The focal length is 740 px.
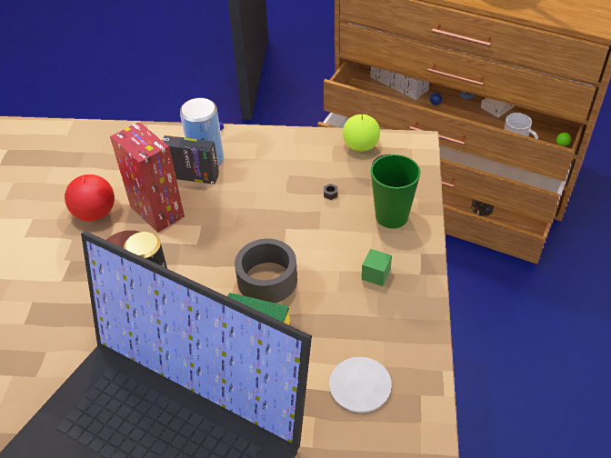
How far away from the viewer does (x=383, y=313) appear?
1156 mm

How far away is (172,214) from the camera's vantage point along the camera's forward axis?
1.288 metres

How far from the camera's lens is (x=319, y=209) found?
131.6 centimetres

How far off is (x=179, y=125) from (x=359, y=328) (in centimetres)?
60.2

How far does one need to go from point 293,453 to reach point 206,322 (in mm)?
217

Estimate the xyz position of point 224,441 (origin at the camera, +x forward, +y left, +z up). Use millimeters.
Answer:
(1006, 110, -289)

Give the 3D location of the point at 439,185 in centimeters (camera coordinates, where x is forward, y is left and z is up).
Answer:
(134.8, -24.7, 8.0)

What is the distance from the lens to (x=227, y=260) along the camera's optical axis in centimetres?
124.2

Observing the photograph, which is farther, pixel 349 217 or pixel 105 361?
pixel 349 217

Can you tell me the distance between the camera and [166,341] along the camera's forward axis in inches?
40.13

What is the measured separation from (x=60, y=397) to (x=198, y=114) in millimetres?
532

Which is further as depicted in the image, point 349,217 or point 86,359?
point 349,217

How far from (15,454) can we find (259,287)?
1.333 ft

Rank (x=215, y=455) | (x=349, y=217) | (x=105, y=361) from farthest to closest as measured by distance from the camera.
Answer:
(x=349, y=217) → (x=105, y=361) → (x=215, y=455)

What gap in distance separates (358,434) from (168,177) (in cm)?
52.2

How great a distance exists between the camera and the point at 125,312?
3.392 ft

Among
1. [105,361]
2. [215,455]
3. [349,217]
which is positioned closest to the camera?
[215,455]

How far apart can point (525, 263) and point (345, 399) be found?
4.530 feet

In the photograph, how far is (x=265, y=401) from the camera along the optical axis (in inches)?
38.34

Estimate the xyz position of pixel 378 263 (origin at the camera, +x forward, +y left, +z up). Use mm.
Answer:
(1177, -118, -56)

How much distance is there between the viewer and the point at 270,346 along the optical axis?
0.908 m

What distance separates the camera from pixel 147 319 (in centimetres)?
101.5
